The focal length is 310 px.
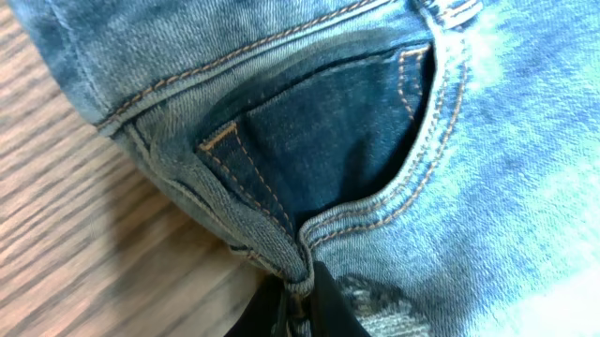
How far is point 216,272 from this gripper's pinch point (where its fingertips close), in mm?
26

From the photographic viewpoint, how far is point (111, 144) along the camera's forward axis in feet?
0.275

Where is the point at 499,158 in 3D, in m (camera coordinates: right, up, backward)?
(0.056, 0.002, -0.084)

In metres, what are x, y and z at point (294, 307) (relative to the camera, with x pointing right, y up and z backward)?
(-0.001, -0.035, -0.075)

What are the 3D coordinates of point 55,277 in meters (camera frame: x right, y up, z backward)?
(-0.071, -0.032, -0.088)

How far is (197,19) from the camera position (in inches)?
3.09

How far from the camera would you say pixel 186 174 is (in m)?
0.080

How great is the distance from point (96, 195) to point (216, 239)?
0.119ft

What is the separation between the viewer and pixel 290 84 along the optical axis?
8.2 centimetres

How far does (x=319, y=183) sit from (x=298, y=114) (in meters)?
0.019

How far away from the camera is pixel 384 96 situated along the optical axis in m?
0.085

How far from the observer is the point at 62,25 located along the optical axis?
75 millimetres

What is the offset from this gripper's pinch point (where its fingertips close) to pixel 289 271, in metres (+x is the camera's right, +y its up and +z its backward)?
(-0.002, 0.008, 0.018)

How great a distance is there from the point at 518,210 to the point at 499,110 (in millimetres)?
28

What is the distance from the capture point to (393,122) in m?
0.085

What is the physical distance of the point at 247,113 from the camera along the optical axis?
0.268ft

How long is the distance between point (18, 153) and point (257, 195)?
64 millimetres

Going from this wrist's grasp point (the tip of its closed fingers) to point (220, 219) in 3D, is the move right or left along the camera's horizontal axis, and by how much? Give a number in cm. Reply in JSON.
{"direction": "left", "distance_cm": 2.1}

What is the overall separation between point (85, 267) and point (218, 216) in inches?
1.75

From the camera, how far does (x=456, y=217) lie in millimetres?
82

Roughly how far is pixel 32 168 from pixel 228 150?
0.175 ft
